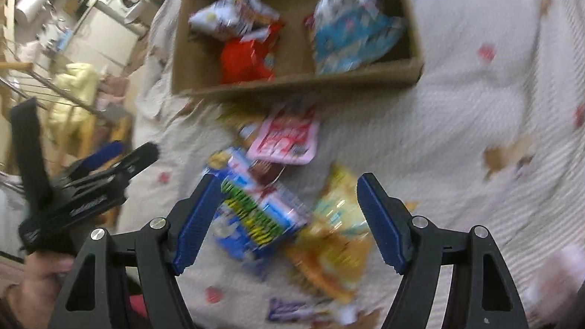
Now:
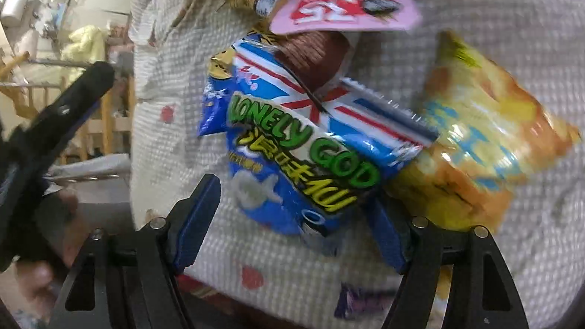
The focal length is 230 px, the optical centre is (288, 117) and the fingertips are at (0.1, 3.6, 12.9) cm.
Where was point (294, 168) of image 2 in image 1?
[246, 220]
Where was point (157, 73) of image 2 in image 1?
[162, 147]
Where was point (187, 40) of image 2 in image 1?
[190, 132]
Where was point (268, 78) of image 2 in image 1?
[243, 175]
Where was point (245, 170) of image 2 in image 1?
[222, 217]
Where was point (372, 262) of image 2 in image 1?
[288, 284]
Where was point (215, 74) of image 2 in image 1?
[212, 164]
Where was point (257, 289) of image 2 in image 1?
[217, 303]
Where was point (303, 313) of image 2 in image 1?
[246, 320]
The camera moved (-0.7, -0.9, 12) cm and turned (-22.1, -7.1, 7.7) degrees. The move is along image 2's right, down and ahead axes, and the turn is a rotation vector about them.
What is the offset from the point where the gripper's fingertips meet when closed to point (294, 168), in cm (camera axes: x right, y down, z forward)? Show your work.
Same point in image 1: (246, 220)
Lens distortion: too large to triangulate
Depth by eye ≈ 9.8 cm
Right of the camera = (x - centre x) * depth / focal length = (294 - 288) * 9.8 / 230 = 0.3 cm
Down from the camera = (y - centre y) * depth / focal length = (168 - 117) * 9.8 / 230 = 2.2 cm
Offset = (right, down, depth) - fingertips = (0.3, 2.2, 9.8) - (0.1, 3.6, 12.9) = (0.2, -1.4, -3.1) cm
Is that point where the fingertips would close? no
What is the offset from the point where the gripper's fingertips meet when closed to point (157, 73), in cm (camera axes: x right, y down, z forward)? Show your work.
Same point in image 1: (162, 147)
Lens distortion: significant, but it mostly cancels in the depth
Corrected for the turn = (162, 147) rotated by (22.1, 7.1, -7.7) degrees = (195, 72)
Disparity in x = 195 - 157 = 38 px
Pixels from centre = 195 - 288 = -93 px
Depth = (focal length * move right - pixels from centre * move ahead) / disparity = (230 * (-0.7) - (-93) * 12) / 38 = (-161 - (-1116)) / 38 = 955 / 38 = 25.1 cm
Right of the camera ≈ -16.4 cm
Down from the camera ≈ -5.5 cm
Offset = (right, down, depth) - fingertips = (-16.4, -5.5, 25.1) - (0.1, 3.6, 12.9) = (-16.5, -9.1, 12.2) cm
Is that point where the fingertips would close? no
